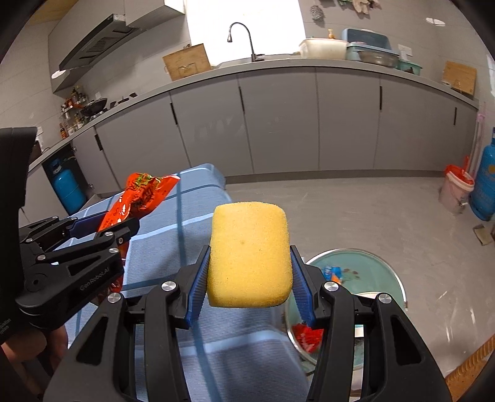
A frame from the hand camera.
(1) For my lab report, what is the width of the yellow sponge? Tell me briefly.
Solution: Something like 4.8 centimetres.
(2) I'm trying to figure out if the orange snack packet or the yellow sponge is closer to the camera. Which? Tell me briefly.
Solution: The yellow sponge, by the look of it.
